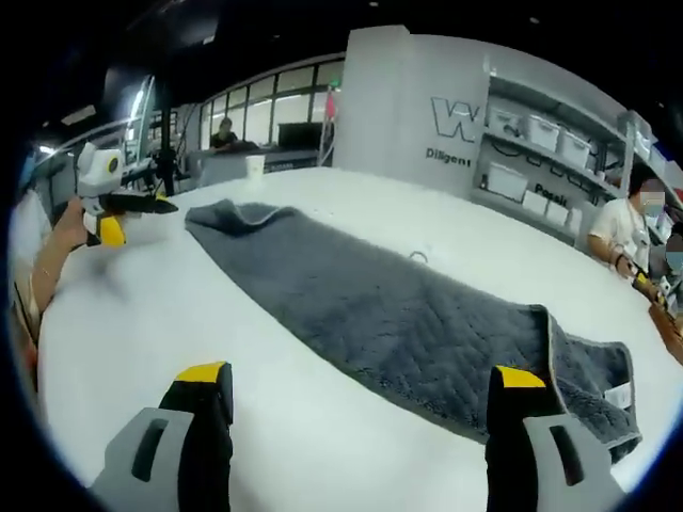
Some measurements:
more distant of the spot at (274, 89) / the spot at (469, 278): The spot at (274, 89).
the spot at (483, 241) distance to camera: 42.9 cm.
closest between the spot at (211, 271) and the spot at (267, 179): The spot at (211, 271).
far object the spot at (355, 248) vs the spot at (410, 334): The spot at (355, 248).
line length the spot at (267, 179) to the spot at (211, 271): 58.6 cm.
